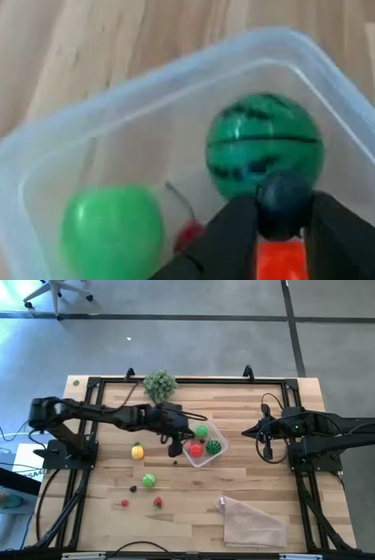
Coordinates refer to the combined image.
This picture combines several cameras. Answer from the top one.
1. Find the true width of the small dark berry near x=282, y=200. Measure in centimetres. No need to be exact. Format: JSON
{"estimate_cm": 1}
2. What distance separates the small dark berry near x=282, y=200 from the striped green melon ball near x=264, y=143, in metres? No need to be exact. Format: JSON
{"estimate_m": 0.12}
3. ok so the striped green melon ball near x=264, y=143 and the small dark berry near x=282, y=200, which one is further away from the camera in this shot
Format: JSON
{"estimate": "striped green melon ball"}
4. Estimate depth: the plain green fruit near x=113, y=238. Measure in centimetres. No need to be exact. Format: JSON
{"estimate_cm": 21}
